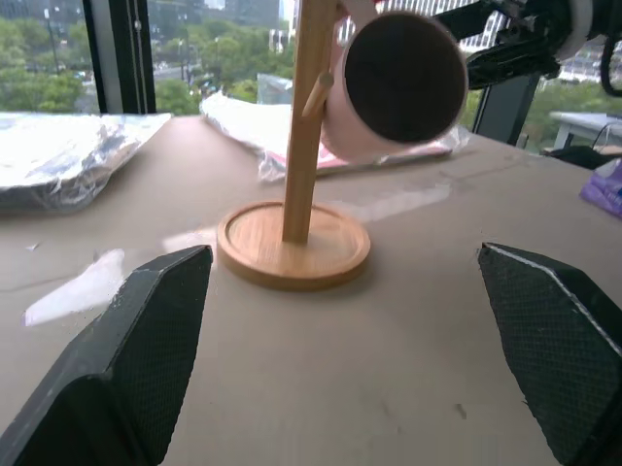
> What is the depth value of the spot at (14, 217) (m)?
About 0.321m.
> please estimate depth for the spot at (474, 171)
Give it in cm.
About 55.9cm.
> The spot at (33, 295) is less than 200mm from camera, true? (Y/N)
N.
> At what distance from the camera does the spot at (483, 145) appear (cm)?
About 69.9cm.
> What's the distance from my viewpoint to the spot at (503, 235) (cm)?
About 37.5cm.
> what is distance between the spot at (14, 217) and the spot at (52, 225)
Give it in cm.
About 3.9cm.
